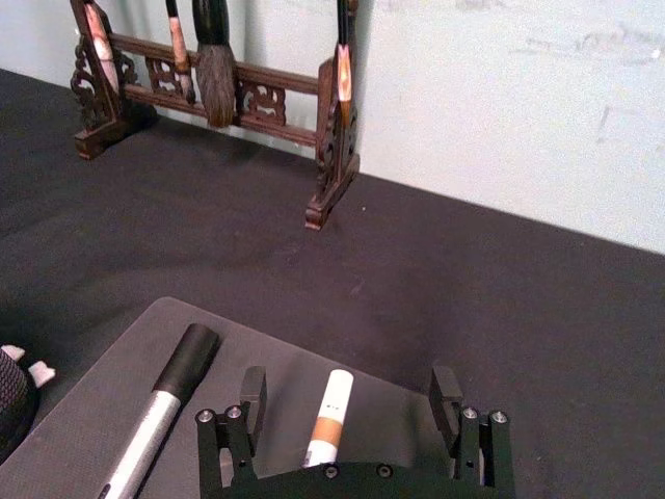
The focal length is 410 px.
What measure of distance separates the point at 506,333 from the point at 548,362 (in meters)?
0.030

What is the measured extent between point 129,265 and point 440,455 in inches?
9.83

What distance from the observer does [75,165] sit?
39.9 cm

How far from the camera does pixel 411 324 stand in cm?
27.9

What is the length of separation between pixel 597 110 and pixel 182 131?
39.2 cm

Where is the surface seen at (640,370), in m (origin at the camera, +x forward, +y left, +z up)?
(0.258, -0.198, -0.077)

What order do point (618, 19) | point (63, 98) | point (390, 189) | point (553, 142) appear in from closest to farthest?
point (618, 19) < point (553, 142) < point (390, 189) < point (63, 98)

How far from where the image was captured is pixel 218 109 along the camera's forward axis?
333 millimetres

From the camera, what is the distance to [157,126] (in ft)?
1.504

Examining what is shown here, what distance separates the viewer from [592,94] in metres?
0.286

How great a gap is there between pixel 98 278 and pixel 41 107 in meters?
0.309

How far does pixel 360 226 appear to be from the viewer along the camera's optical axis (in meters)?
0.351

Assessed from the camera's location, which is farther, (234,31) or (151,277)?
(234,31)

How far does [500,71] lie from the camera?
30.1 centimetres

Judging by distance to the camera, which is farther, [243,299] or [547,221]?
[547,221]

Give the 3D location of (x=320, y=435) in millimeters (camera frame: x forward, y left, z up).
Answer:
(209, 5, -95)

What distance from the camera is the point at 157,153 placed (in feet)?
1.379

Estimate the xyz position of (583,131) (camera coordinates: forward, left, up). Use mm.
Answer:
(302, -189, 88)

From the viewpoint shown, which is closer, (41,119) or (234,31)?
(234,31)

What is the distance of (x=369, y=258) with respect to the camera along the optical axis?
323 mm

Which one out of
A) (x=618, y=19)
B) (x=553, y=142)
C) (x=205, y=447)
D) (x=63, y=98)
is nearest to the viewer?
(x=205, y=447)

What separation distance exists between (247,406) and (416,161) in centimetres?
28.6

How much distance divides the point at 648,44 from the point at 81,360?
40.7 centimetres
